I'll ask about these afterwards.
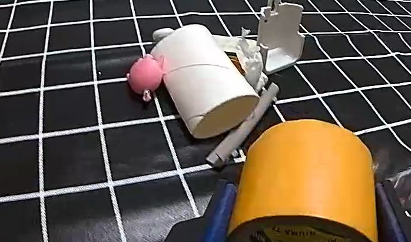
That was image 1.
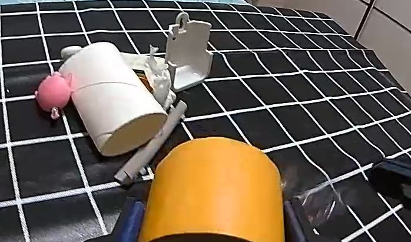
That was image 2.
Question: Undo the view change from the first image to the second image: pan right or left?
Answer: left

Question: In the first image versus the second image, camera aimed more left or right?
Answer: left

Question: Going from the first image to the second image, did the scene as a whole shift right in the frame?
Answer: no

